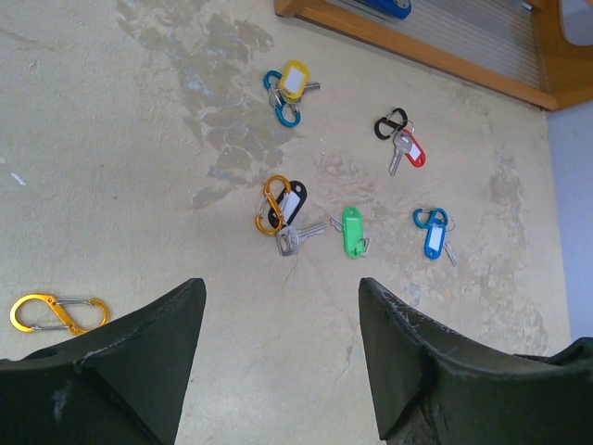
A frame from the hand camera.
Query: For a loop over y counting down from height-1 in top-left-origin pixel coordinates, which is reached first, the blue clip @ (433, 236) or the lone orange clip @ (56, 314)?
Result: the lone orange clip
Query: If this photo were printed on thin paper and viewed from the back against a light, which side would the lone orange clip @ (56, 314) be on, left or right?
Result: right
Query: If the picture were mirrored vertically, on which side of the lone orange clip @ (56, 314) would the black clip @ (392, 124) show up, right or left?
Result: right
